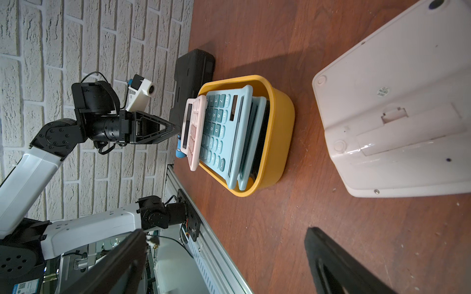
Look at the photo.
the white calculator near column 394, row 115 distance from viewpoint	0.144 metres
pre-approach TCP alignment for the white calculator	right 0.145 metres and up 0.045 metres
